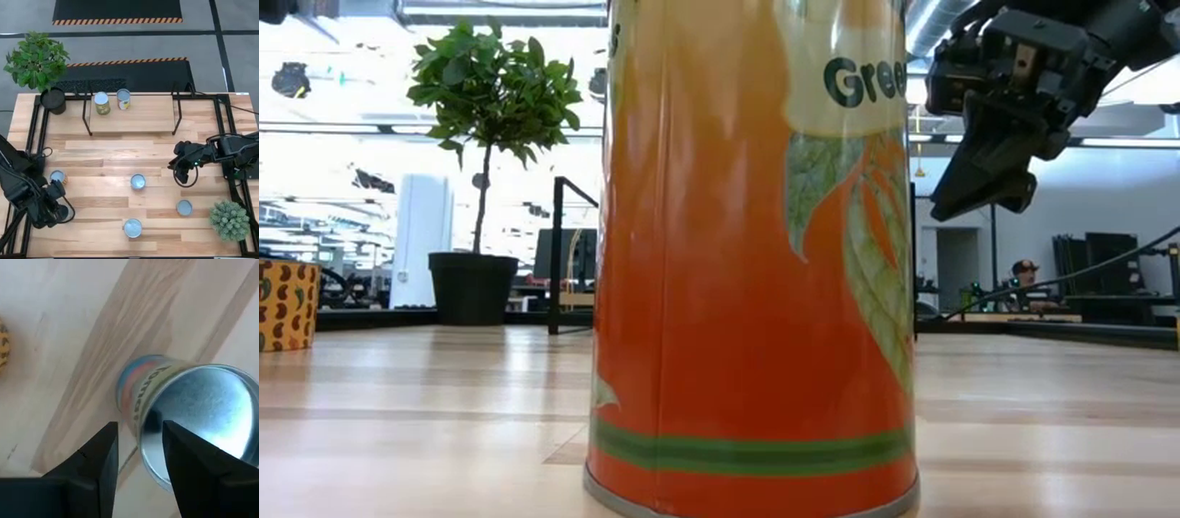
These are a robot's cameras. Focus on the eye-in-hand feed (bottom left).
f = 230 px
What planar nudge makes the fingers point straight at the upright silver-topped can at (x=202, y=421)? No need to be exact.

right by 32 millimetres, up by 1 millimetre

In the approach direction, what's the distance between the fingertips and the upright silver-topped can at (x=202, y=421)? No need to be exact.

about 9 millimetres

